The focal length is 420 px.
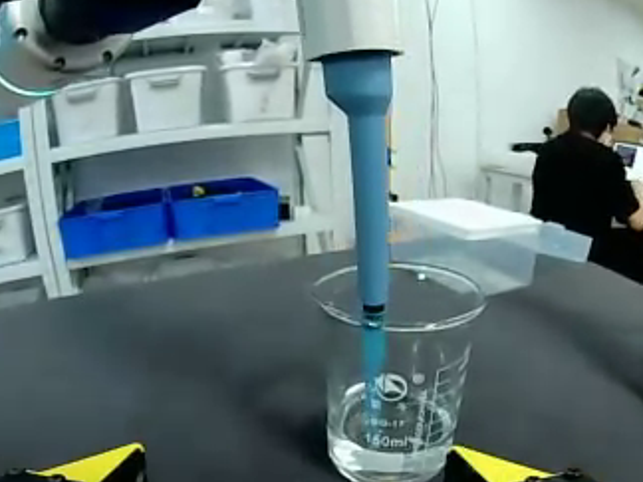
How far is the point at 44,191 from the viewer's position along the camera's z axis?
4.264ft

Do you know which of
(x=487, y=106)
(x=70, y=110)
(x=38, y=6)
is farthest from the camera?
(x=487, y=106)

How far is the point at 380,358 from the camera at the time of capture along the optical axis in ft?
0.444

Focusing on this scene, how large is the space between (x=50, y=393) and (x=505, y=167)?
2.296m

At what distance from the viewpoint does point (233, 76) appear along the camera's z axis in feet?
4.801

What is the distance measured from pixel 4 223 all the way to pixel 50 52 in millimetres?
1507

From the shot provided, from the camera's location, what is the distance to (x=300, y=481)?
16.0 centimetres

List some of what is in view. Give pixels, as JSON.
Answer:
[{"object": "glass beaker", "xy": [393, 375]}]

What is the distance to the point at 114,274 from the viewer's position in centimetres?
170.4

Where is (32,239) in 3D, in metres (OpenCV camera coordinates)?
(-1.188, -0.052, 1.443)

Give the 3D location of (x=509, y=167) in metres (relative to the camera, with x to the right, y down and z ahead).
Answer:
(1.012, -0.424, 2.098)

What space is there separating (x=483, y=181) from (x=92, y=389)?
2.431 m

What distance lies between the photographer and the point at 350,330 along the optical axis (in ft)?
0.454

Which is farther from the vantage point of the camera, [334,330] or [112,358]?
[112,358]

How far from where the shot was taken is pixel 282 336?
297 millimetres

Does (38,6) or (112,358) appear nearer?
(38,6)

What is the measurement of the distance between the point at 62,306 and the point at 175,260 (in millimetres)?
1487

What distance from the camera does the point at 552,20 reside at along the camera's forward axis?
2.644 metres
